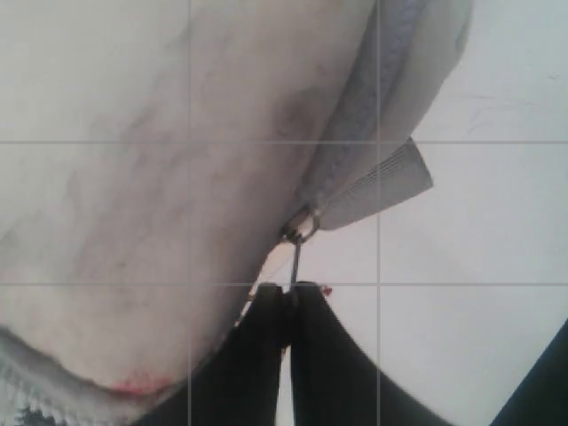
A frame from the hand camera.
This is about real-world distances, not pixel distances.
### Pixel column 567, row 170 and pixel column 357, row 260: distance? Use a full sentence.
A string stretched from pixel column 567, row 170 to pixel column 357, row 260 would measure 16.5 cm.

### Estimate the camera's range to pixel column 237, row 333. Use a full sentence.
Pixel column 237, row 333 has a depth from the camera of 8.8 cm.

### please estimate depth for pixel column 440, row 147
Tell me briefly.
Pixel column 440, row 147 is at a depth of 28.2 cm.

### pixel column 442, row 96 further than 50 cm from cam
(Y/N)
N

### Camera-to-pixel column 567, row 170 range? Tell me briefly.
Pixel column 567, row 170 sits 31.0 cm from the camera.

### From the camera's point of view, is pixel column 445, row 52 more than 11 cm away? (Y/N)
Y

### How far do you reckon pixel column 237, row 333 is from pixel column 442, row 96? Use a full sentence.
As the crow flies, pixel column 237, row 333 to pixel column 442, row 96 is 23.5 cm.

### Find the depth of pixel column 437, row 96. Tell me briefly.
Pixel column 437, row 96 is at a depth of 27.5 cm.

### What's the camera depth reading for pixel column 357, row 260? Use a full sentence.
Looking through the camera, pixel column 357, row 260 is about 28.4 cm away.

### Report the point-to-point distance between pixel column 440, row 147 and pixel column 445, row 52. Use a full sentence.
The straight-line distance between pixel column 440, row 147 and pixel column 445, row 52 is 5.8 cm.

